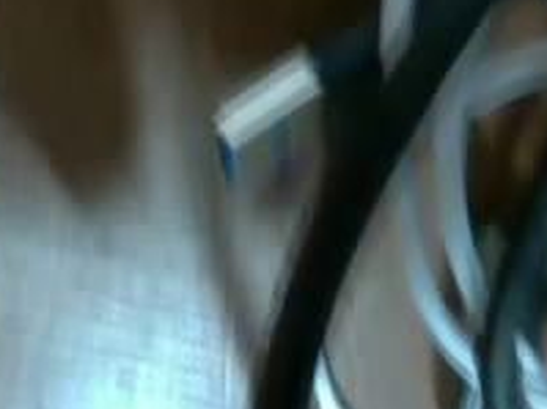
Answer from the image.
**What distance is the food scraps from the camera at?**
no food scraps visible

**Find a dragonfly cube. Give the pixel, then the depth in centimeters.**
no dragonfly cube in view

